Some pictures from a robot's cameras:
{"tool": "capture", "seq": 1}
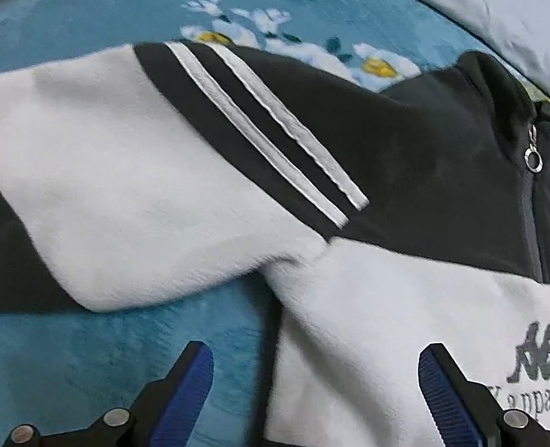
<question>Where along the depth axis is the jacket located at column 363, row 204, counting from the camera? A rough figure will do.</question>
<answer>About 21 cm.</answer>
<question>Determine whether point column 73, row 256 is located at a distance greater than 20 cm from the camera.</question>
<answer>No.</answer>
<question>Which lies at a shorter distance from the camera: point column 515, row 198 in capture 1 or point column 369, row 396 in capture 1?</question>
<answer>Point column 369, row 396 in capture 1.</answer>
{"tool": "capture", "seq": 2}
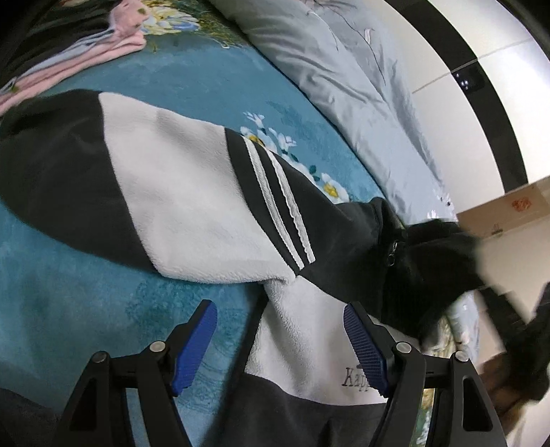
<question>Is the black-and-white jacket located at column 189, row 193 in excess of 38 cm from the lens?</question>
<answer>No.</answer>
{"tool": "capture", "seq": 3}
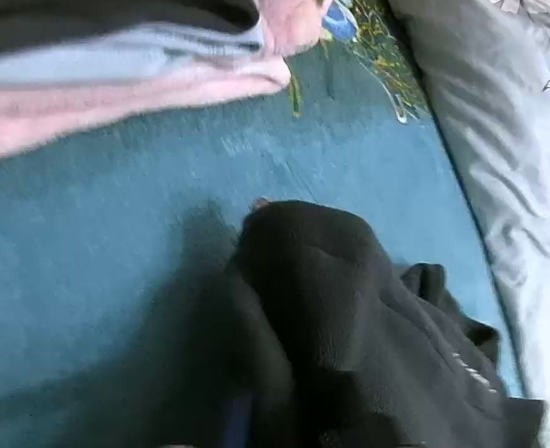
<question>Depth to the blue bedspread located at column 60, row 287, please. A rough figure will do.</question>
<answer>About 14 cm.</answer>
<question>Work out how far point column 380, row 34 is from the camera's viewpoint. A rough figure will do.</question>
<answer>About 42 cm.</answer>
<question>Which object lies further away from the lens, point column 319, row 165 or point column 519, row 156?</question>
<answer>Point column 519, row 156.</answer>
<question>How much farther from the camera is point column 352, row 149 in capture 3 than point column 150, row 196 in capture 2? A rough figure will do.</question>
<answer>13 cm.</answer>
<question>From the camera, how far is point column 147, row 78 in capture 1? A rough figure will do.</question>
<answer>About 19 cm.</answer>
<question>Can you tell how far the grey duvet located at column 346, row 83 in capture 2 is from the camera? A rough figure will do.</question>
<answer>About 44 cm.</answer>
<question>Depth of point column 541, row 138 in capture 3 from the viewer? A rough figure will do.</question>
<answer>About 38 cm.</answer>
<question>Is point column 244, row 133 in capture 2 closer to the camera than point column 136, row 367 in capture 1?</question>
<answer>No.</answer>
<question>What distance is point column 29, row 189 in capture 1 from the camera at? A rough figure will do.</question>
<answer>About 17 cm.</answer>
